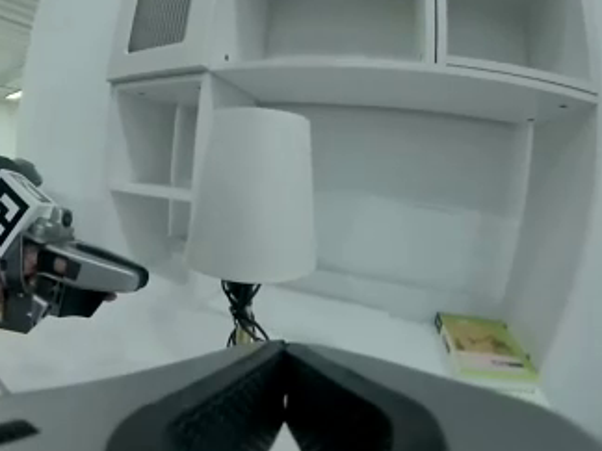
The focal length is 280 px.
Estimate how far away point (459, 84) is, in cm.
42.1
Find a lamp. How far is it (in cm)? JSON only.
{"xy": [253, 192], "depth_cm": 27.2}
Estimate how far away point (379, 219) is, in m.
0.677
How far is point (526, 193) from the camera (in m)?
0.565
